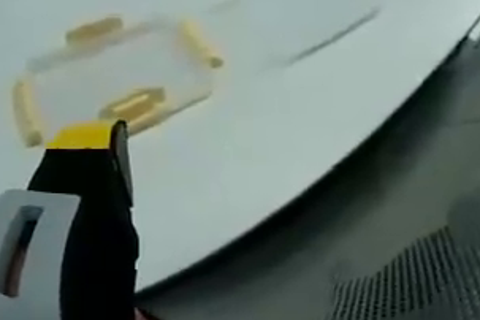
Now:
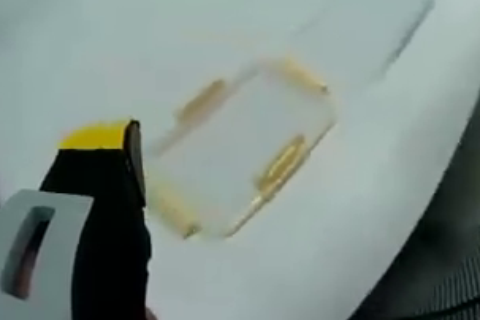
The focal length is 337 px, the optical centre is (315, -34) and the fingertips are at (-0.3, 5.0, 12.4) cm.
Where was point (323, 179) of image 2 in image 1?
[174, 144]
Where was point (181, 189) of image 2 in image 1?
[43, 104]
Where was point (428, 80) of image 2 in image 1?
[334, 84]
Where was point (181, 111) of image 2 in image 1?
[71, 32]
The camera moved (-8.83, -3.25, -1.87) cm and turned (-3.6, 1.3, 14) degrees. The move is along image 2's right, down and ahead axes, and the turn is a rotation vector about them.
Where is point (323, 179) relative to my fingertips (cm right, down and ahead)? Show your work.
Same point in image 1: (174, 144)
Lens distortion: too large to triangulate
Depth by eye ≈ 24.8 cm
Right of the camera ≈ 0.7 cm
Down from the camera ≈ 18.3 cm
From the fingertips = (right, down, depth) - fingertips = (0.7, 18.3, 24.8) - (-0.3, 5.0, 12.4) = (1.0, 13.3, 12.4) cm
Would the fingertips close on that exact spot? no
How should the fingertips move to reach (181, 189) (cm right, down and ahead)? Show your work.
Same point in image 1: (43, 104)
Lens distortion: too large to triangulate
Depth by eye ≈ 22.7 cm
Right of the camera ≈ -11.6 cm
Down from the camera ≈ 19.3 cm
From the fingertips = (right, down, depth) - fingertips = (-11.6, 19.3, 22.7) - (-0.3, 5.0, 12.4) = (-11.3, 14.3, 10.3) cm
Would the fingertips close on that exact spot? no
